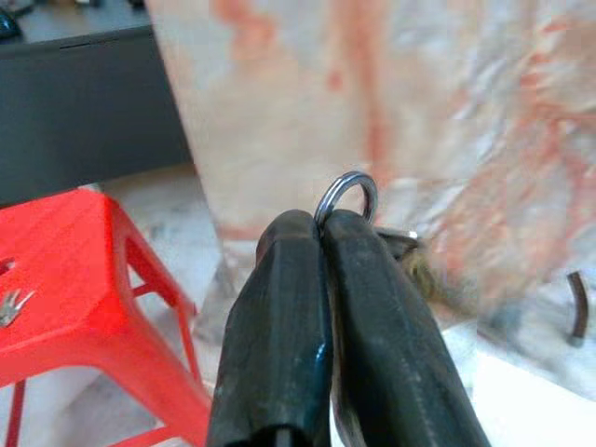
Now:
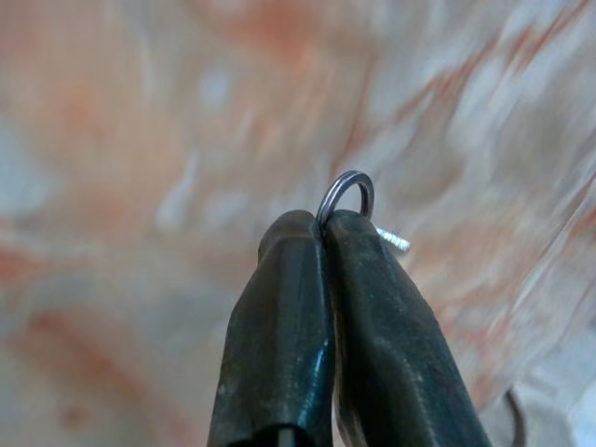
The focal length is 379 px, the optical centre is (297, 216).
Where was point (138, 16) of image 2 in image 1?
out of view
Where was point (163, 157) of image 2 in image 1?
out of view
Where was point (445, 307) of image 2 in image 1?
[580, 137]
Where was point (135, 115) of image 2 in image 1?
out of view
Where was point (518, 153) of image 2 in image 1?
out of view
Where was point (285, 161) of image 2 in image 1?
out of view
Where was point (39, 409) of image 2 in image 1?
[356, 75]
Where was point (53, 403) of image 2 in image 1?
[363, 74]
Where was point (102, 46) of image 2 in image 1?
out of view
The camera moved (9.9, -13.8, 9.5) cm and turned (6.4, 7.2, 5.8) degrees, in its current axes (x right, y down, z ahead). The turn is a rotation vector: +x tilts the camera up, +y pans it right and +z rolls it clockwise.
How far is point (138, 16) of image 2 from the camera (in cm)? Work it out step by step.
Match in image 1: out of view, so can't triangulate
Estimated depth ≈ 10.2 cm
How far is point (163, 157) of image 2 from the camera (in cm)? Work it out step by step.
Match in image 1: out of view, so can't triangulate
Estimated depth ≈ 12.5 cm
